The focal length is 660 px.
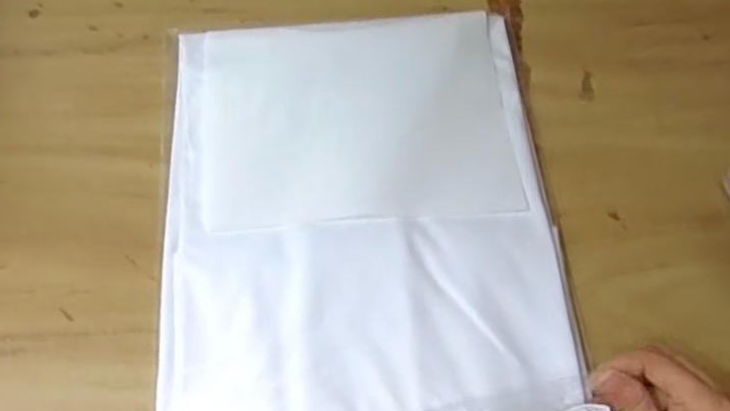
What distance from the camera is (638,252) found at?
0.464 m

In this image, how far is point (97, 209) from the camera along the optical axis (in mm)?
452

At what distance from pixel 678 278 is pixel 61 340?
0.407 m

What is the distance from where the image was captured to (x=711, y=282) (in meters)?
0.450

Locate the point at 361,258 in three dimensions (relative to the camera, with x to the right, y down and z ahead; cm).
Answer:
(-0.4, 3.5, 42.4)

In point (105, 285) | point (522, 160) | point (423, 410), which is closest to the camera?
point (423, 410)

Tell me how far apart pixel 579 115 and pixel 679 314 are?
162 mm

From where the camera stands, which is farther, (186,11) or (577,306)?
(186,11)

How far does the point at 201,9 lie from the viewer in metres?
0.553

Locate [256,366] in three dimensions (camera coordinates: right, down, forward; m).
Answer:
(-0.067, 0.098, 0.389)

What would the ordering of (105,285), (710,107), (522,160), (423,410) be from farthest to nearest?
(710,107), (522,160), (105,285), (423,410)

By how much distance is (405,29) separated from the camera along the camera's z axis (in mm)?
521

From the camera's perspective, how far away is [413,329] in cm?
40.7

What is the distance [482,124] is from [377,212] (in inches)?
4.23

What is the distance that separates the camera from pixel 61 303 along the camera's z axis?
417 millimetres

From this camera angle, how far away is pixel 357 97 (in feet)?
1.622

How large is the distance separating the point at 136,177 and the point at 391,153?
0.598 ft

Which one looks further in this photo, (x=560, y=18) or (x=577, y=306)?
(x=560, y=18)

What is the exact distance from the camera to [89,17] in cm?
53.9

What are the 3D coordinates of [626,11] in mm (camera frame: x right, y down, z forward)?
(206, -152, 572)

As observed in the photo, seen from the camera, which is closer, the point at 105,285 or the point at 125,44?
the point at 105,285

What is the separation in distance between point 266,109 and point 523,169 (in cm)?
18.7

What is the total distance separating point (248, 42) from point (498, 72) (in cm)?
18.8
